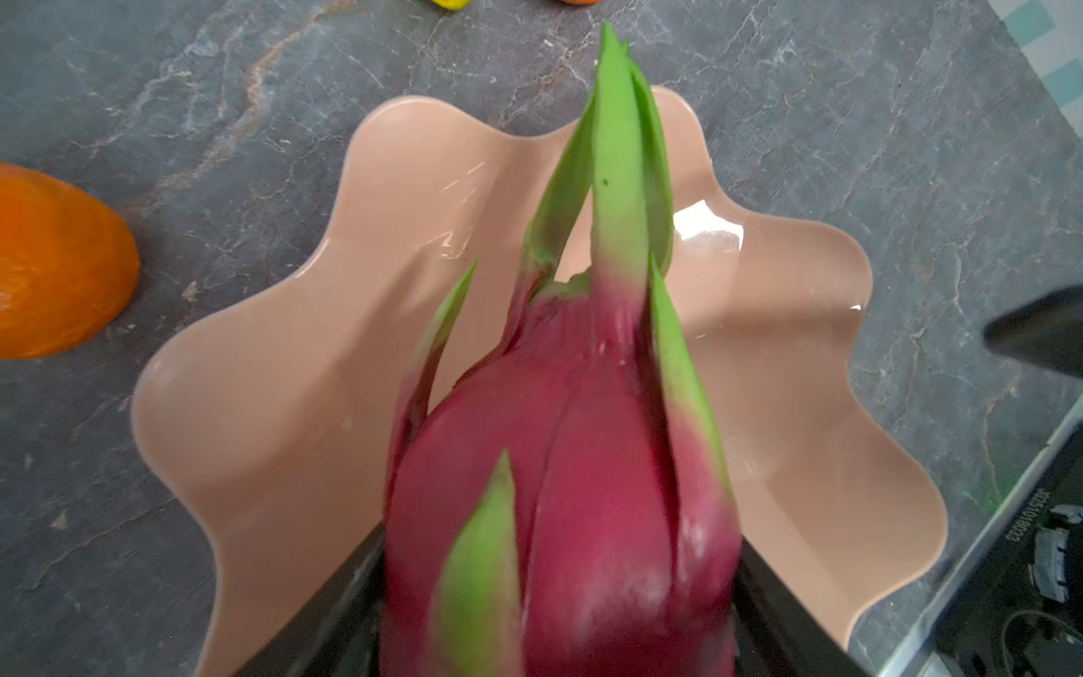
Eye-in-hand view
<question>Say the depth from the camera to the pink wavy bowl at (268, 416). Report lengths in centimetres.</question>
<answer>In this image, the depth of the pink wavy bowl at (268, 416) is roughly 11.5 cm.</answer>
